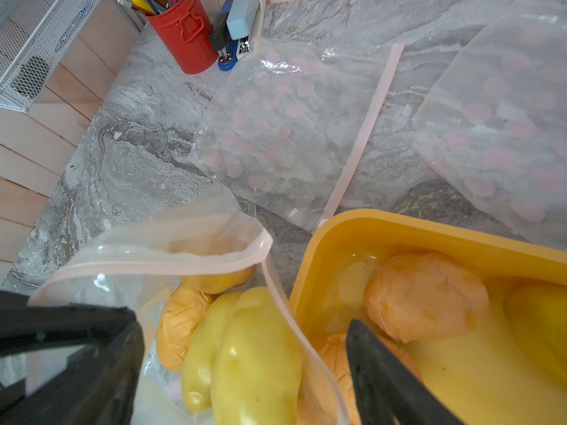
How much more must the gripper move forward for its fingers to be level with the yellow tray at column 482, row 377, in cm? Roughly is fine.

Approx. 7 cm.

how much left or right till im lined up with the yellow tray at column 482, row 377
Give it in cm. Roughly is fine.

Right by 19 cm.

